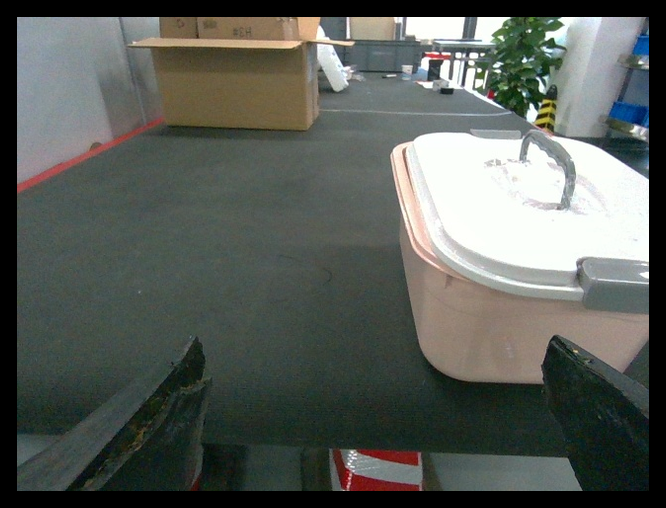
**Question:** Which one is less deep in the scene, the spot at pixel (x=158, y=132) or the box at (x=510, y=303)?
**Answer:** The box at (x=510, y=303).

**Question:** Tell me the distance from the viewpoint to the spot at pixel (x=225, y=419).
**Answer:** Roughly 36.5 centimeters.

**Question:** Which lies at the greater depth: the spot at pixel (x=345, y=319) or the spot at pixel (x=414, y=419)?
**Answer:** The spot at pixel (x=345, y=319).

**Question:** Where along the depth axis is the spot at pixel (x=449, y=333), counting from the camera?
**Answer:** Roughly 33.1 centimeters.

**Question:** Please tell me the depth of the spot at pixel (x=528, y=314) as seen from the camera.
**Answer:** Roughly 29.9 centimeters.

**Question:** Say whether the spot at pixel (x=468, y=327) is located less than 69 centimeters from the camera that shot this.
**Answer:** Yes.

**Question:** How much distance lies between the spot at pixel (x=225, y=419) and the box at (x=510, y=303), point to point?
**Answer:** Roughly 26.8 centimeters.

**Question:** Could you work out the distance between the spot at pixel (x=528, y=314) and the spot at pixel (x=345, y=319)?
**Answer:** Roughly 20.4 centimeters.

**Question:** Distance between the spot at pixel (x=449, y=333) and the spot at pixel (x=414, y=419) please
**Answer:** Roughly 9.4 centimeters.

